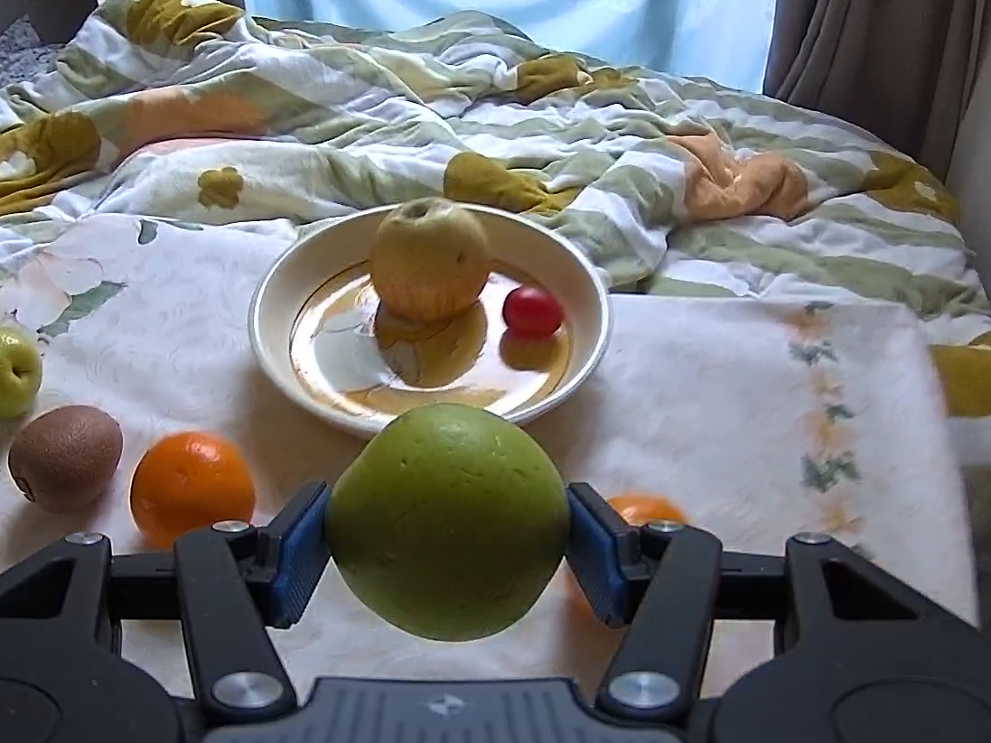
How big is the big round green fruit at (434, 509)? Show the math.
Actual size ≈ 4.2 cm
Endpoints: (364, 450), (537, 595)
Size in the image = √((537 − 364)² + (595 − 450)²) = 226 px
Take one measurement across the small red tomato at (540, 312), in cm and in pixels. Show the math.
Actual size ≈ 3.4 cm
Endpoints: (502, 312), (563, 312)
Size in the image = 563 − 502 = 61 px
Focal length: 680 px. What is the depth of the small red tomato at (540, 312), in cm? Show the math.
Depth = focal length × actual size ÷ size in the image = 680 × 3.4 ÷ 61 = 37.9 cm
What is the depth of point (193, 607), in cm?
7.3
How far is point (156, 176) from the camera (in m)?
0.843
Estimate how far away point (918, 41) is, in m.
1.025
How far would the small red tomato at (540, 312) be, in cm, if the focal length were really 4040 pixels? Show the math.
Depth = focal length × actual size ÷ size in the image = 4040 × 3.4 ÷ 61 = 225.2 cm
